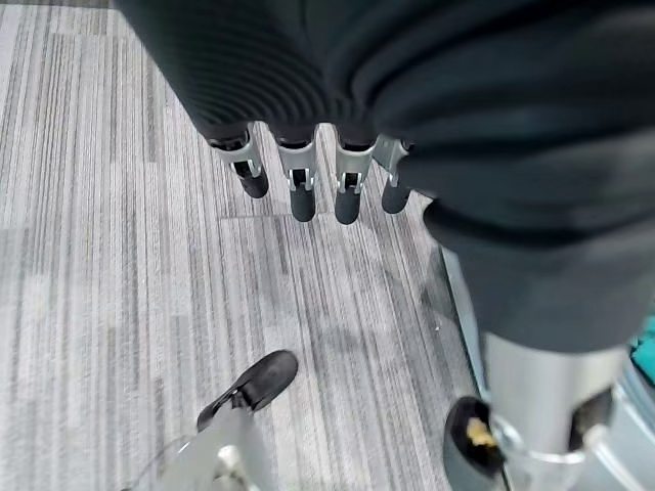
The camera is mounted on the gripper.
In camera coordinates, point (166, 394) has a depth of 48.0 cm.
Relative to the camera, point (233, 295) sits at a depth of 55.1 cm.
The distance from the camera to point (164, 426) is 46.9 cm.
